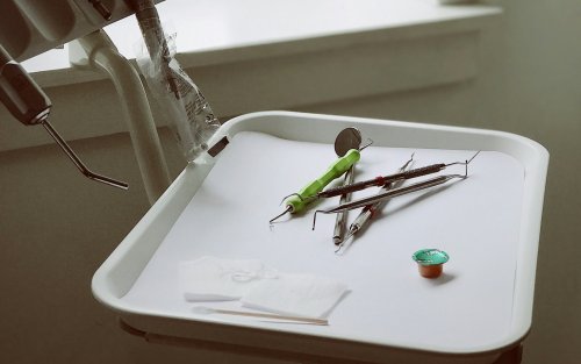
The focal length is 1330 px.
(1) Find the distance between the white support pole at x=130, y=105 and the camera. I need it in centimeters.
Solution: roughly 118.2 centimeters
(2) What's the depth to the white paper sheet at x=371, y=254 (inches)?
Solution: roughly 43.1 inches
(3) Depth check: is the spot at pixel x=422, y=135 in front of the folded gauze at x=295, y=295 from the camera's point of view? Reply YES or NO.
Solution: NO
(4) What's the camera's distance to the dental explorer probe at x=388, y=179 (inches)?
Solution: roughly 46.4 inches
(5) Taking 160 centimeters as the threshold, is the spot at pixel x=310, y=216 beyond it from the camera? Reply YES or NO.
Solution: NO
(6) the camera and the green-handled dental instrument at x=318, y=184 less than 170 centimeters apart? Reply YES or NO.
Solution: YES
